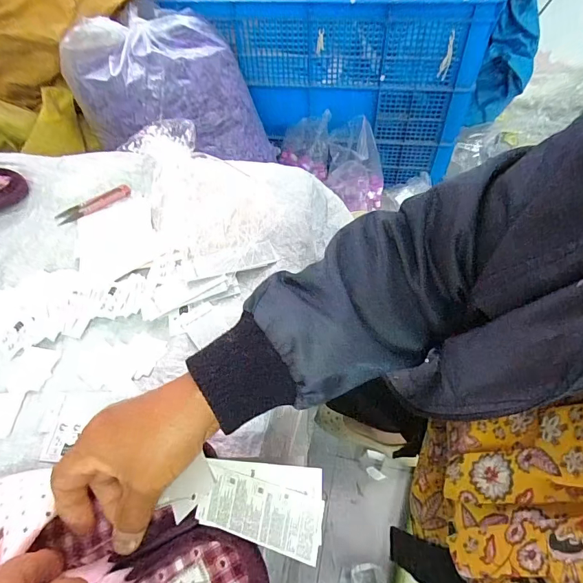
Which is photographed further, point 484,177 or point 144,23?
point 144,23

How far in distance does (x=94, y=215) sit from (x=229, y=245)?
202 mm

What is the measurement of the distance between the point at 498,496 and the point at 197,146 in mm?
937

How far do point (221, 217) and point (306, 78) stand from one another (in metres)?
0.79

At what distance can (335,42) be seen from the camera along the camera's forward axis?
102.2cm

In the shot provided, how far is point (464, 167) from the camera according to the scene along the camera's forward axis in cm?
133.0

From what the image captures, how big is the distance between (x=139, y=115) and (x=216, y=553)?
3.004 feet

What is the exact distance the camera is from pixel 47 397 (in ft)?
1.29

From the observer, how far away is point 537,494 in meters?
0.21

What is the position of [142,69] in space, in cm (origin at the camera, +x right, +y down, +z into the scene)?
(-32.0, -47.8, 86.6)

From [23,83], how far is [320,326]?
48.86 inches

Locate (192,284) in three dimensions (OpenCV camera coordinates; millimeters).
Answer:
(-110, -8, 450)

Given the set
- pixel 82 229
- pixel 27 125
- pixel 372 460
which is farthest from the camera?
pixel 27 125

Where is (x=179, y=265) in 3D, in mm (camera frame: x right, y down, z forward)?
(-130, -31, 467)

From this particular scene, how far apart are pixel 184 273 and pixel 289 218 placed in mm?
150

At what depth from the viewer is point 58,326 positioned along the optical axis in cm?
43.6

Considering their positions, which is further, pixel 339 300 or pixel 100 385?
pixel 100 385

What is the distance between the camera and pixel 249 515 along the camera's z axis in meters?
0.28

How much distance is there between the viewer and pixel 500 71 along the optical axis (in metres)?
1.24

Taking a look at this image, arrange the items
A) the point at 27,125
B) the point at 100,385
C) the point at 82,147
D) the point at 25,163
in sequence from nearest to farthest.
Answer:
the point at 100,385 → the point at 25,163 → the point at 27,125 → the point at 82,147

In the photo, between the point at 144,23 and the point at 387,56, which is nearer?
the point at 144,23

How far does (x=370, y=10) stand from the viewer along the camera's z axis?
3.143 feet

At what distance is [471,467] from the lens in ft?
0.82
